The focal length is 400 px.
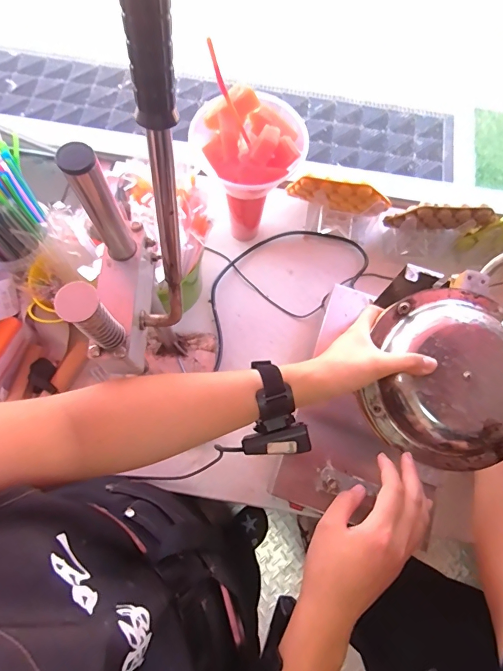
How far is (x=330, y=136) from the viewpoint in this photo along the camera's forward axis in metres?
2.109

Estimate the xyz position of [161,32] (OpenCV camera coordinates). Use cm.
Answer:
(-4.3, -14.6, 19.2)

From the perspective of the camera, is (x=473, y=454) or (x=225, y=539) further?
(x=225, y=539)

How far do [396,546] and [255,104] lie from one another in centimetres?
55.2

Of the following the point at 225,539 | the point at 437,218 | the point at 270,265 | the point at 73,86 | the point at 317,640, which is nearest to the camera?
the point at 317,640

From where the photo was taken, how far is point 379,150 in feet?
6.873

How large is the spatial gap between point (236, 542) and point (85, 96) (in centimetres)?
227.9

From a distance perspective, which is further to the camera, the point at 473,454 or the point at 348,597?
the point at 473,454

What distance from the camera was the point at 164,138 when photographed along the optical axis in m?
0.237

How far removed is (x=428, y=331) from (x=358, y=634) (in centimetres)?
66.6

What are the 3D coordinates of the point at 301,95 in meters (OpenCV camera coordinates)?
(0.267, -1.284, 2.135)

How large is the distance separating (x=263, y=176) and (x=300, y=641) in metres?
0.520

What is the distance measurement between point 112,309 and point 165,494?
38.1 centimetres

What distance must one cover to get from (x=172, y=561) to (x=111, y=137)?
2.749 feet

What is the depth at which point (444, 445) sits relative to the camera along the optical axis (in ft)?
1.354

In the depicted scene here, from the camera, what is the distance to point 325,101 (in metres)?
2.160

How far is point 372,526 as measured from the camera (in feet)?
1.102

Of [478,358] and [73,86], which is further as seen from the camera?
[73,86]

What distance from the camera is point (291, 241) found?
76.1 centimetres

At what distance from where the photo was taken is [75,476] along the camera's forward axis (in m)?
0.327

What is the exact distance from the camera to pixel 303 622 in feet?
1.084

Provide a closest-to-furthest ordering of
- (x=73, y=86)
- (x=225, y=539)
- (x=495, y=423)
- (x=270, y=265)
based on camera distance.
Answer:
(x=495, y=423) → (x=270, y=265) → (x=225, y=539) → (x=73, y=86)

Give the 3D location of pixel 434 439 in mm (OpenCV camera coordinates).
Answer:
(190, 108, 414)
